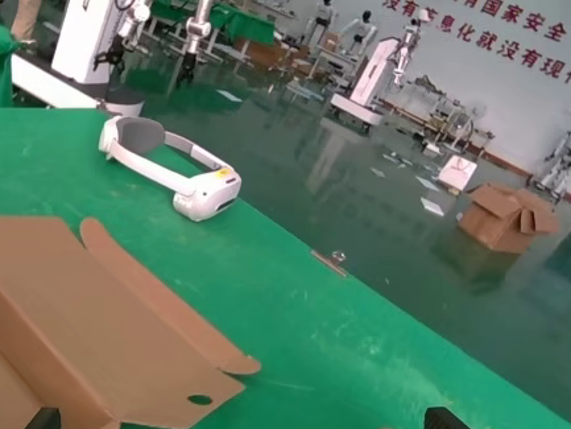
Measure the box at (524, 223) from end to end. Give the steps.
Physical size ≈ 58.0 cm
Edge pixels: (467, 210), (557, 231)
Apparent size = sqrt((557 - 467)^2 + (231 - 210)^2) = 92 px
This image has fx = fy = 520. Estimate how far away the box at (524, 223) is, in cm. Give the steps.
Distance = focal length * physical size / apparent size = 520 * 58.0 / 92 = 327.8 cm
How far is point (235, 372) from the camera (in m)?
0.55
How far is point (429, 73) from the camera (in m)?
5.95
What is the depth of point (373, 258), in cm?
279.8
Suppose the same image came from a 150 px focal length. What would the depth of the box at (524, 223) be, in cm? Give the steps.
Distance = focal length * physical size / apparent size = 150 * 58.0 / 92 = 94.6 cm
